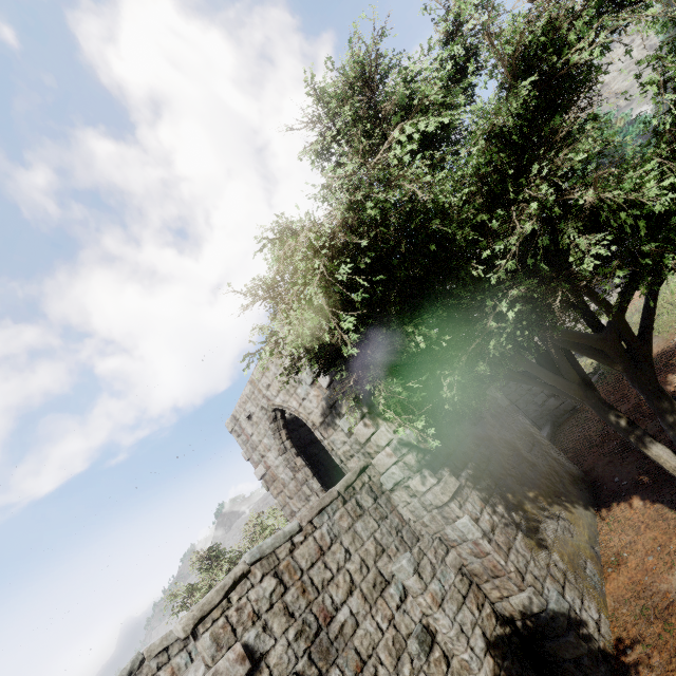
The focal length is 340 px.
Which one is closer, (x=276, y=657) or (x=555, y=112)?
(x=555, y=112)

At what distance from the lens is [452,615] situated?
21.6 ft

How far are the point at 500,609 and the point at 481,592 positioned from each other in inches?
19.0

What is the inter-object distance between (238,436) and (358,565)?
707 centimetres

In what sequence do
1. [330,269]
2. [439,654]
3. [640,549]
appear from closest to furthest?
[330,269] < [439,654] < [640,549]

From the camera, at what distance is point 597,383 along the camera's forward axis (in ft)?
48.5

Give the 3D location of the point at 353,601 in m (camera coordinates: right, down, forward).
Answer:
(0.28, 4.88, 6.26)

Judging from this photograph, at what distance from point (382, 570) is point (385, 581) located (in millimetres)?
181

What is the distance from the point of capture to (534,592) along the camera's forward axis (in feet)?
21.7

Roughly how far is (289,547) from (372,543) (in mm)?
1890

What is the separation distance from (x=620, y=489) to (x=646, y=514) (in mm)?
1389

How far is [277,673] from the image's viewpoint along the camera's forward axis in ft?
16.6

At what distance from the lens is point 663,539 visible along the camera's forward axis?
743 centimetres

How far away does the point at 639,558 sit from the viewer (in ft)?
24.9

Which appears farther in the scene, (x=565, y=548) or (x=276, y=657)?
(x=565, y=548)

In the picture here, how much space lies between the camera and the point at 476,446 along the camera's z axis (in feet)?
30.3

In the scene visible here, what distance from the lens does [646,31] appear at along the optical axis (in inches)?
138

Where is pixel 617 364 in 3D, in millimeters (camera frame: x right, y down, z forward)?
(5050, 487, 6109)

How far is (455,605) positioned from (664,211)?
7.59 meters

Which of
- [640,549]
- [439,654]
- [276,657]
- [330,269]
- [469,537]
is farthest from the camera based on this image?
[640,549]

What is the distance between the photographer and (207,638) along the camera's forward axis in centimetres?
499

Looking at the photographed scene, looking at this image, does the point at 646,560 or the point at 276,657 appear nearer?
the point at 276,657

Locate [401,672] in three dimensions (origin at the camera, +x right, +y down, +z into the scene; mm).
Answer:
(1101, 5761, 5824)
